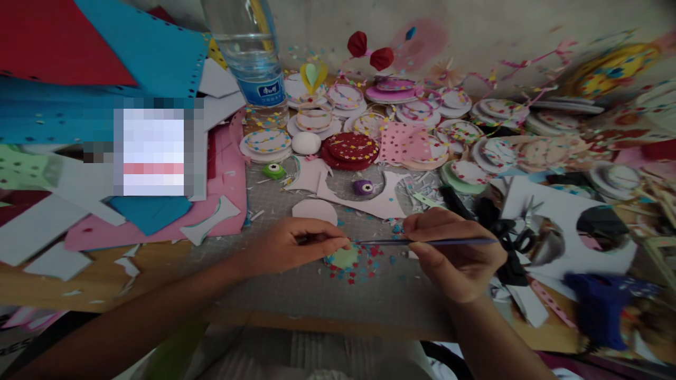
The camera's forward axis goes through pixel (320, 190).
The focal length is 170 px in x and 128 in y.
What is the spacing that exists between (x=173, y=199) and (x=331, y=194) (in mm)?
224

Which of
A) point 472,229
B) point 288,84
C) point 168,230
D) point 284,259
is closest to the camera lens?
point 472,229

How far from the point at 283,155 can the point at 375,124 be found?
0.581ft

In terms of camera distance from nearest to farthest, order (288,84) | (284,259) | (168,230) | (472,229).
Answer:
(472,229) < (284,259) < (168,230) < (288,84)

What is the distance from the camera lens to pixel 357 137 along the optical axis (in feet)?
0.916

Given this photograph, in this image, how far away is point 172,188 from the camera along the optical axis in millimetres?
229

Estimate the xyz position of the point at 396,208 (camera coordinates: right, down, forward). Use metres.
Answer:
(0.120, 0.039, 0.266)

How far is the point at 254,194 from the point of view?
25.9 centimetres

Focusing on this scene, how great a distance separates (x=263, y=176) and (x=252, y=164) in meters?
0.034

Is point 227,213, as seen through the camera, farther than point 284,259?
Yes

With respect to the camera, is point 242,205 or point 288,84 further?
point 288,84

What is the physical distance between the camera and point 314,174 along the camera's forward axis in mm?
271

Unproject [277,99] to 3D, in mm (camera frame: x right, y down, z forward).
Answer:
(-60, -169, 236)

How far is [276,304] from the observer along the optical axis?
21.3 centimetres

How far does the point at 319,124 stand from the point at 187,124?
0.628 feet

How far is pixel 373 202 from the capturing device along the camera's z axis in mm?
264

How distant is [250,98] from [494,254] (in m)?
0.350

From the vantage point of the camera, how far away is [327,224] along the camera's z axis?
0.590 ft

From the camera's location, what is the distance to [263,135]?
0.273 m

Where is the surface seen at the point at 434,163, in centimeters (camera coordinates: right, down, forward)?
(19.4, -5.9, 28.4)

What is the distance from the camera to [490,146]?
0.943 ft

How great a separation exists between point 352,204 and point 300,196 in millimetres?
83
